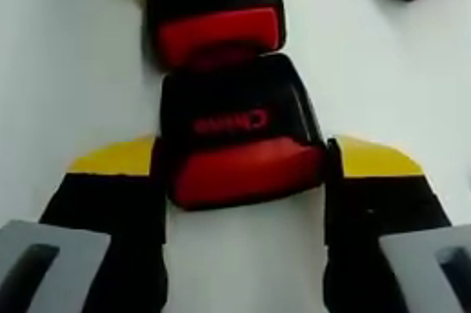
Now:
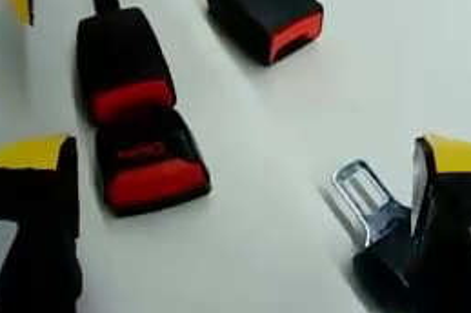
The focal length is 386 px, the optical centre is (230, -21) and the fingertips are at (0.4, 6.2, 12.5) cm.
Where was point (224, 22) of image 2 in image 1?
out of view
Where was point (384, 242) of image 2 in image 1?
out of view
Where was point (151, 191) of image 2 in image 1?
[244, 185]
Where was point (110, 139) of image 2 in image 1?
[183, 103]
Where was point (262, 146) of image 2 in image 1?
[403, 114]
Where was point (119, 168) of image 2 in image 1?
[197, 148]
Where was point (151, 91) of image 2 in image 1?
[252, 24]
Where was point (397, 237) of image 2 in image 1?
out of view
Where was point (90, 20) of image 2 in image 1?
out of view
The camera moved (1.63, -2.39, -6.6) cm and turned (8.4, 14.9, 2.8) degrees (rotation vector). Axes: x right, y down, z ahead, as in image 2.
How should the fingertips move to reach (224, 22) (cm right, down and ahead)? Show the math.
In image 1: out of view, so can't triangulate
Estimated depth ≈ 27.1 cm
Right of the camera = (x − centre x) × depth / focal length = (224 − 230) × 27.1 / 386 = -0.4 cm
Down from the camera = (y − centre y) × depth / focal length = (22 − (-21)) × 27.1 / 386 = 3.0 cm
Offset = (right, down, depth) − fingertips = (-0.4, 3.0, 27.1) − (0.4, 6.2, 12.5) = (-0.8, -3.2, 14.6) cm
Between the fingers? no
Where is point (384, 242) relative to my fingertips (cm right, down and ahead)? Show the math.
In image 1: out of view, so can't triangulate
Estimated depth ≈ 13.8 cm
Right of the camera ≈ 7.2 cm
Down from the camera ≈ 12.3 cm
Offset = (right, down, depth) − fingertips = (7.2, 12.3, 13.8) − (0.4, 6.2, 12.5) = (6.8, 6.1, 1.3) cm
Between the fingers? no
